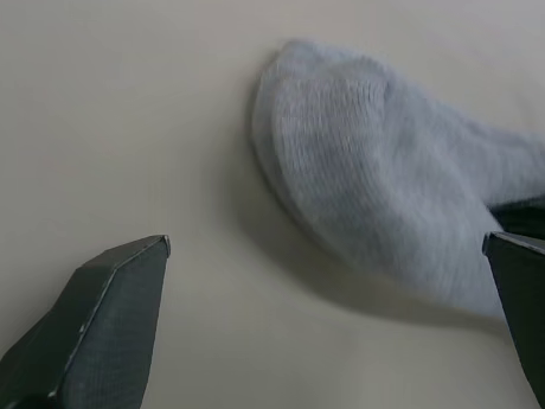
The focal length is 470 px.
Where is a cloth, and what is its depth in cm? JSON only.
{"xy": [378, 167], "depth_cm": 11.1}
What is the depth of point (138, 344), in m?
0.08
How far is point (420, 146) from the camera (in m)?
0.12
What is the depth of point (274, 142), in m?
0.12
